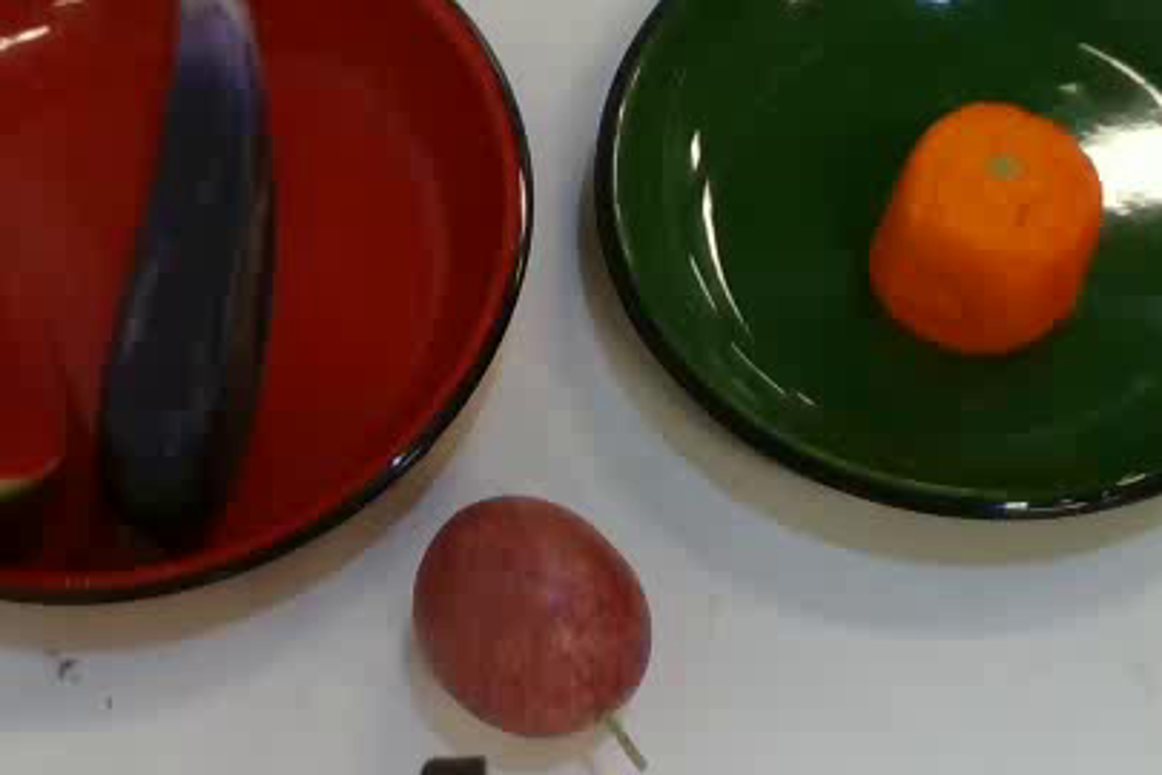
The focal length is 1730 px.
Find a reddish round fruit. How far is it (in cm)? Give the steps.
Location: (532, 615)
Edges: (442, 530), (617, 704)
Span in pixels = √((617 - 442)² + (704 - 530)²) = 247 px
Physical span ≈ 6.5 cm
Distance from the camera = focal length · physical span / span in pixels = 1730 · 6.5 / 247 = 45.5 cm
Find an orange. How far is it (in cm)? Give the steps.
Location: (991, 228)
Edges: (942, 346), (1042, 118)
Span in pixels = √((1042 - 942)² + (346 - 118)²) = 249 px
Physical span ≈ 7.0 cm
Distance from the camera = focal length · physical span / span in pixels = 1730 · 7.0 / 249 = 48.6 cm
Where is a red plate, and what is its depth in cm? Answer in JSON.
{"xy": [15, 50], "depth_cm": 57.9}
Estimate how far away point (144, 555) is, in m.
0.500
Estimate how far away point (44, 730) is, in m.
0.492
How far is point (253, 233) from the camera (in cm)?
52.3
